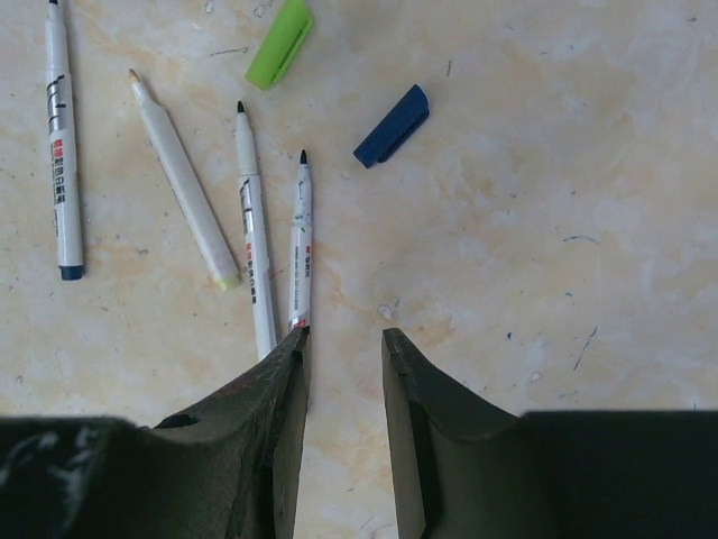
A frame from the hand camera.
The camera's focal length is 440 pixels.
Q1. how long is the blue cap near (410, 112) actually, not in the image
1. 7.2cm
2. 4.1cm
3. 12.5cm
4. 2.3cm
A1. 2. 4.1cm

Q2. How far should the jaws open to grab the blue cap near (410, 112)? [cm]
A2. 1.4cm

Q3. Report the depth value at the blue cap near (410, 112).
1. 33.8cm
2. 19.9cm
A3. 2. 19.9cm

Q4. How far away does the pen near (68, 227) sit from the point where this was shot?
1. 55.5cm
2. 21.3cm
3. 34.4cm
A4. 2. 21.3cm

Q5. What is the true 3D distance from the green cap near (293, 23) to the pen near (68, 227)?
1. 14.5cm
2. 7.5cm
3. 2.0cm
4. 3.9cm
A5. 1. 14.5cm

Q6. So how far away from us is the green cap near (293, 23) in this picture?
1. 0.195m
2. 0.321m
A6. 1. 0.195m

